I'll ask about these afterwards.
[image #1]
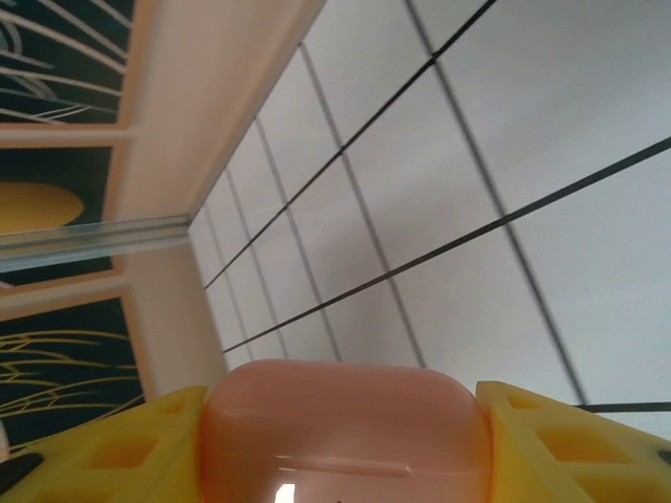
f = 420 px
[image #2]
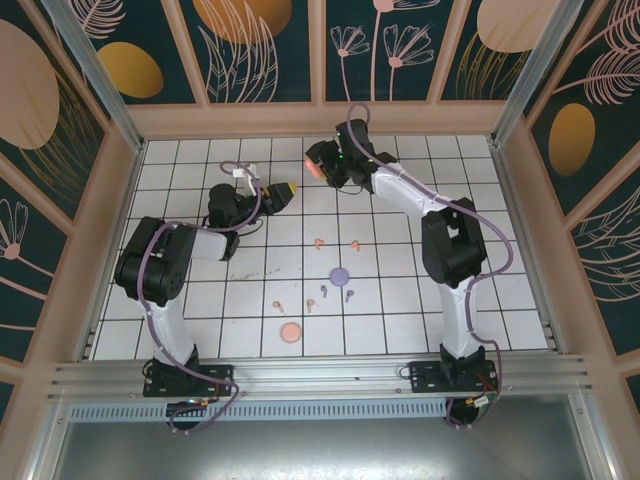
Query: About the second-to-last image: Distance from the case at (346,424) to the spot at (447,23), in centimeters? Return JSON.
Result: {"result_cm": 22.2}
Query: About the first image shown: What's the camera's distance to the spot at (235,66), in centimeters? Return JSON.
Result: {"result_cm": 38.7}
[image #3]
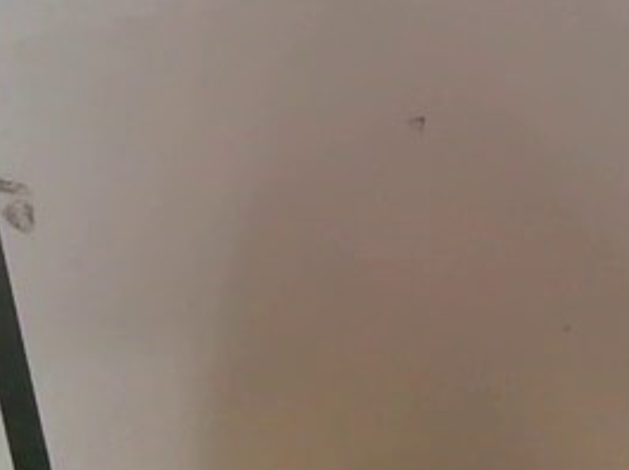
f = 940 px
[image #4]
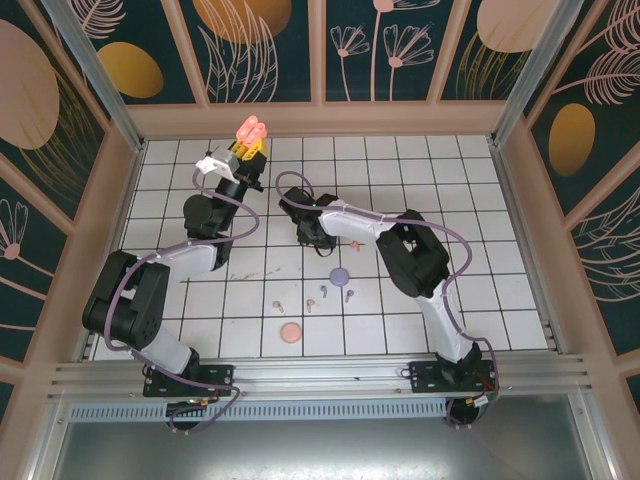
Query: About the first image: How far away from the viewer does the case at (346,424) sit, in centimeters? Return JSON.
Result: {"result_cm": 7.6}
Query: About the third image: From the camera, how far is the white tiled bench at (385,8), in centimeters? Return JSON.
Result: {"result_cm": 8.7}
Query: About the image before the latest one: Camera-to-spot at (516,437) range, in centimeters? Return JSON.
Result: {"result_cm": 9.0}
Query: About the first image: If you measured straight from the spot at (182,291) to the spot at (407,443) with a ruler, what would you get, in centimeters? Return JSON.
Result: {"result_cm": 66.3}
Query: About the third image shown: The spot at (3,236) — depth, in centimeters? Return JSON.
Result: {"result_cm": 9.6}
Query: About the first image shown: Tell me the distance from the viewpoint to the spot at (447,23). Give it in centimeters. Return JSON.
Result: {"result_cm": 22.2}
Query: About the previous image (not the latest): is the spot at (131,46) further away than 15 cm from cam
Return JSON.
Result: {"result": false}
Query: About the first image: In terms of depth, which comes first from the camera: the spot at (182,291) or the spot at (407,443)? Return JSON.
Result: {"result": "spot at (407,443)"}
